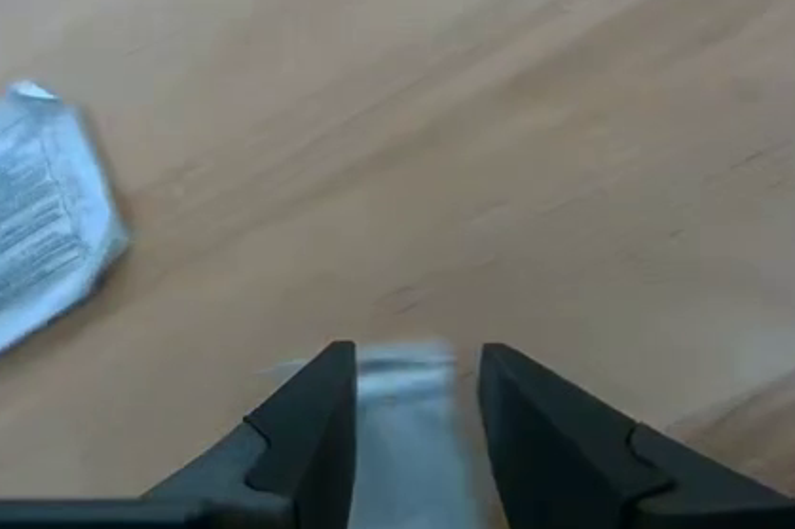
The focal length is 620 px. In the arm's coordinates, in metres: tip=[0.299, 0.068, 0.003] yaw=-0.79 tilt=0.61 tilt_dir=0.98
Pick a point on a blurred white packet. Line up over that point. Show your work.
Blurred white packet: pixel (403, 435)
Going straight down, the gripper lands at: (427, 376)
Gap right in the picture ~ -0.005 m
Gap up in the picture ~ -0.011 m
Picture right, in the arm's axes = (cos(yaw), sin(yaw)) = (cos(-0.79), sin(-0.79)) = (0.704, -0.710)
Picture up, in the arm's axes = (-sin(yaw), cos(yaw)) = (0.710, 0.704)
Move = gap right * picture right + gap up * picture up = -0.005 * (0.704, -0.710) + (-0.011) * (0.710, 0.704) = (-0.011, -0.004) m
Goal = tip + move = (0.299, 0.068) + (-0.011, -0.004) = (0.288, 0.064) m
Length of the move = sqrt((-0.011)**2 + (-0.004)**2) = 0.012 m
Lined up to begin with (within 0.02 m)? 0.012 < 0.02, so yes
